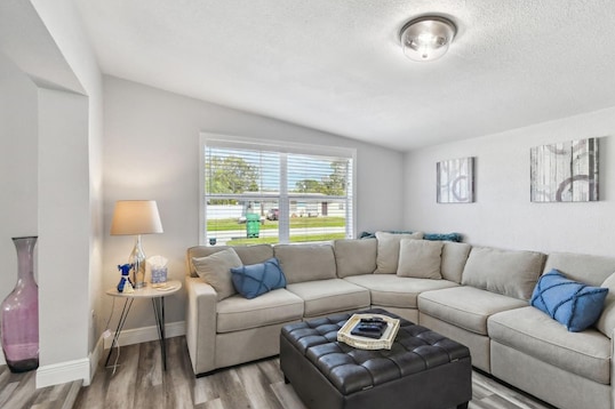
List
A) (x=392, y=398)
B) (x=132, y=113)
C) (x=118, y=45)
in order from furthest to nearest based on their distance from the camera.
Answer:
1. (x=132, y=113)
2. (x=118, y=45)
3. (x=392, y=398)

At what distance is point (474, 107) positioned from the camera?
9.53ft

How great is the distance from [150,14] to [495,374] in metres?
3.37

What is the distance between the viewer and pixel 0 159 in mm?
2738

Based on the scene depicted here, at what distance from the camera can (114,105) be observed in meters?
3.27

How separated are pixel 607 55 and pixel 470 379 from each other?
212 centimetres

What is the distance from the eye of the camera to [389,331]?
2.08m

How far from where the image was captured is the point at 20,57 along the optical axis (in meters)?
1.92

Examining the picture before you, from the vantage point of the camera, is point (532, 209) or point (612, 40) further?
point (532, 209)

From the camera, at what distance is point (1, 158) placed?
2741 mm

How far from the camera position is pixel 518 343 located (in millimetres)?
2166

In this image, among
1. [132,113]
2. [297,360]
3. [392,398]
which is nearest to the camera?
[392,398]

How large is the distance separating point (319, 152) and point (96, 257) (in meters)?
2.56

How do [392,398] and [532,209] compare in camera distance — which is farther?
[532,209]

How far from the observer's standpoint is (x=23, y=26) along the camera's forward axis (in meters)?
1.60

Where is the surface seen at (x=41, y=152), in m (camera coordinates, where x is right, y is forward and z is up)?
(-1.77, 2.36, 0.35)

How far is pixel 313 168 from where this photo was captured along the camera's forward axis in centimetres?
423

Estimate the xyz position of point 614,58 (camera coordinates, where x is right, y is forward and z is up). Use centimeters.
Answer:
(187, 191, 89)

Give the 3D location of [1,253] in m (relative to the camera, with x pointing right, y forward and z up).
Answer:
(-2.34, 2.73, -0.38)

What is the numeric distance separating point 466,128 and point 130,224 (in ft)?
10.8

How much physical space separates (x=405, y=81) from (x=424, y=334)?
1.89 meters

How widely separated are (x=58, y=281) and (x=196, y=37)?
191 cm

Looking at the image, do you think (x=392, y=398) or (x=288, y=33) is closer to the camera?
(x=392, y=398)
